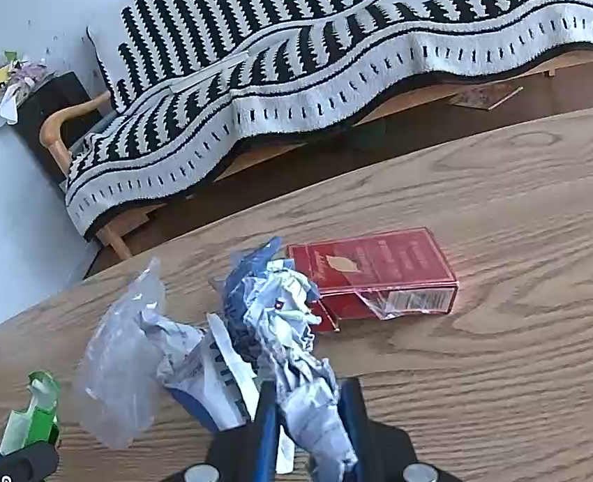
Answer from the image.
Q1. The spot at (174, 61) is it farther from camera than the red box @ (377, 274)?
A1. Yes

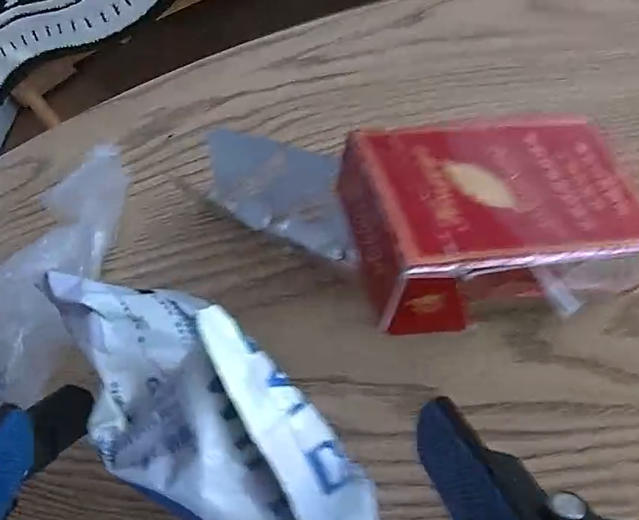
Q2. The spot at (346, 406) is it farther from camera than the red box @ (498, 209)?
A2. Yes

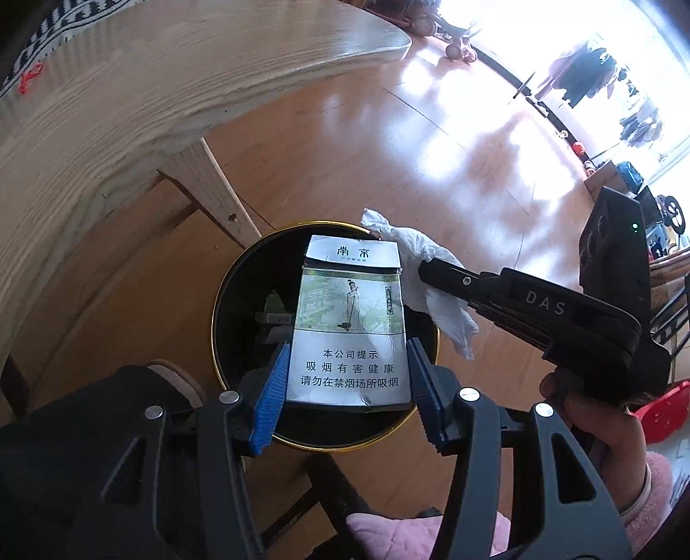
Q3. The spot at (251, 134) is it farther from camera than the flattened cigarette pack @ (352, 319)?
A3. Yes

